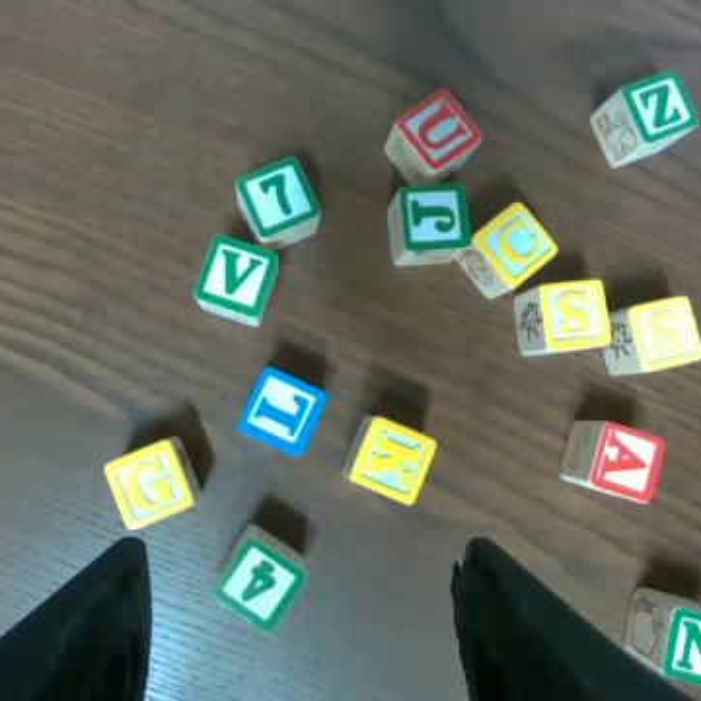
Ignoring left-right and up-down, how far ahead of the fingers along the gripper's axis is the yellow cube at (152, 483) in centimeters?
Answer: ~14.3 cm
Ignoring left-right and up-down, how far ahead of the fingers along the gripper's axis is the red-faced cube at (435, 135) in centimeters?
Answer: ~23.0 cm
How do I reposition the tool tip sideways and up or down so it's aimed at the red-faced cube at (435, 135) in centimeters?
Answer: right by 6.2 cm; up by 3.4 cm
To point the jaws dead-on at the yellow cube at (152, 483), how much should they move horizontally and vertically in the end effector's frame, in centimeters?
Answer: left by 6.1 cm; down by 9.5 cm
